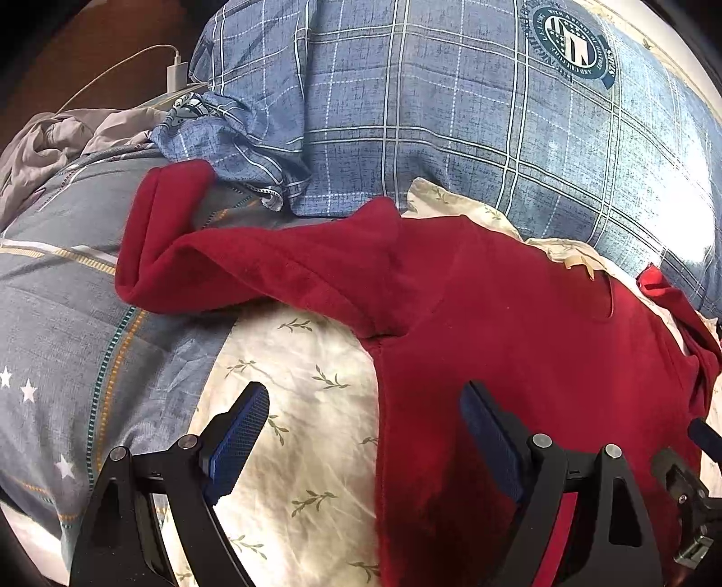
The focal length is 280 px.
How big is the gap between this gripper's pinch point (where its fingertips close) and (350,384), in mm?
52

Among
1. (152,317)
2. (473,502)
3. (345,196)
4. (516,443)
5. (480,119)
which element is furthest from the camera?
(345,196)

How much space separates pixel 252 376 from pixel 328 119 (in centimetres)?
33.9

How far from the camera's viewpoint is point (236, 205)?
0.31 meters

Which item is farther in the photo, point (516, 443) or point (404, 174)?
point (404, 174)

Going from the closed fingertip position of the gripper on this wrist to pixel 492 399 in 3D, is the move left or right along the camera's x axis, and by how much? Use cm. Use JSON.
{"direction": "right", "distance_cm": 4.9}

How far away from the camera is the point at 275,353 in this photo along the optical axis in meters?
0.20

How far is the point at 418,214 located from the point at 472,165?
9.8 centimetres

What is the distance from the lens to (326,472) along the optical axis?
0.447 ft

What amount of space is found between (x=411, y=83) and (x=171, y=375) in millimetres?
424

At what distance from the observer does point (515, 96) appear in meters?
0.25

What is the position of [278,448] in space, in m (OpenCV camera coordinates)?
(-0.049, 0.085, 0.147)

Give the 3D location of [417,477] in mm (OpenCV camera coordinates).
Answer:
(29, 88, 124)

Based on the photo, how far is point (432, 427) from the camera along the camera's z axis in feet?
0.47

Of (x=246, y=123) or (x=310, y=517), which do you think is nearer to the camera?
(x=310, y=517)

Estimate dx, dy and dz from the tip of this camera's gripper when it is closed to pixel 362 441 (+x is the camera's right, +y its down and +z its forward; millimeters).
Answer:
(1, 43, 18)

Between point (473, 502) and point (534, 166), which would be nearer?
point (473, 502)

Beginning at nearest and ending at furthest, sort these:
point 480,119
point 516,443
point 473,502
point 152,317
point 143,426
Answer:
point 516,443 < point 473,502 < point 143,426 < point 152,317 < point 480,119

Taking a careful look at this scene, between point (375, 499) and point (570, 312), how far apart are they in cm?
23.0

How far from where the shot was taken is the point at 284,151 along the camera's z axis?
0.33 meters

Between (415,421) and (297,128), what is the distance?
37.0 cm

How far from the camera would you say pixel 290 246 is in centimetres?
15.7

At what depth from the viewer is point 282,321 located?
0.721 ft

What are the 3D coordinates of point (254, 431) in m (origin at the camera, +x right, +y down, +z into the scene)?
(-0.041, 0.048, 0.095)

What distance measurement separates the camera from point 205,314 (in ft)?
0.78

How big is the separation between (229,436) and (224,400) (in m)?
0.11

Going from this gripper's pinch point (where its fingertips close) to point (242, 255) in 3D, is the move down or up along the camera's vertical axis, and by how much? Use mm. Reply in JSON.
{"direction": "up", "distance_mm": 63}
